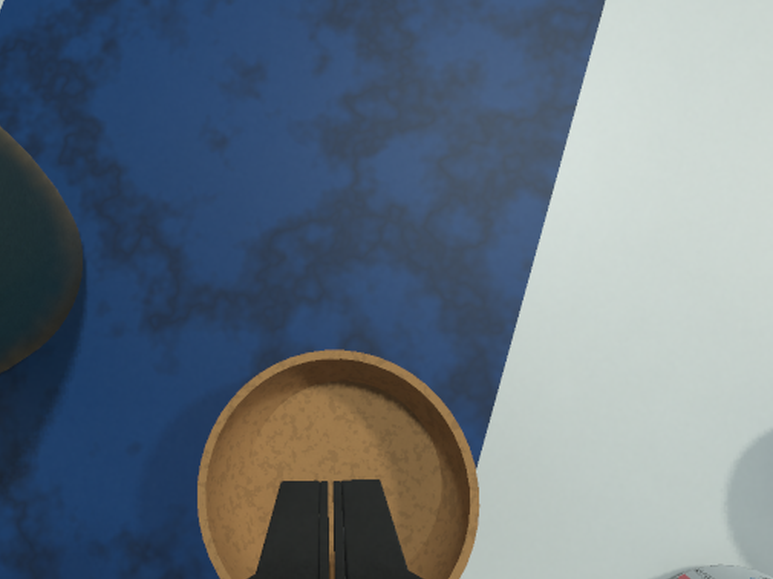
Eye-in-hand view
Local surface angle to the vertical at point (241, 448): 30 deg
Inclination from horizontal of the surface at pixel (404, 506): 0 deg
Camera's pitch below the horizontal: 83 deg
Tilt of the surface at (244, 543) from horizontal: 65 deg
